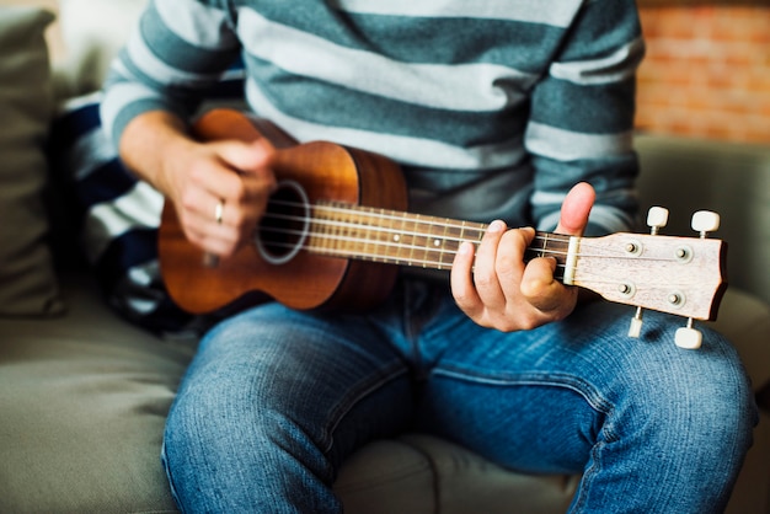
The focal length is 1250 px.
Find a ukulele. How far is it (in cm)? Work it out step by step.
Pixel: (375, 233)
Edges: (164, 218), (720, 272)
Apparent size = √((720 - 164)² + (272 - 218)²) = 559 px
Physical size ≈ 52.0 cm
Distance = focal length × physical size / apparent size = 1250 × 52.0 / 559 = 116.3 cm
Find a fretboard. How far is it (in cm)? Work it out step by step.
Pixel: (399, 236)
Edges: (271, 221), (566, 251)
Apparent size = √((566 - 271)² + (251 - 221)²) = 297 px
Physical size ≈ 26.5 cm
Distance = focal length × physical size / apparent size = 1250 × 26.5 / 297 = 111.5 cm
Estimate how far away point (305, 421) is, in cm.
105.2
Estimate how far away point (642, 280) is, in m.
0.962
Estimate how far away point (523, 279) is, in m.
0.982
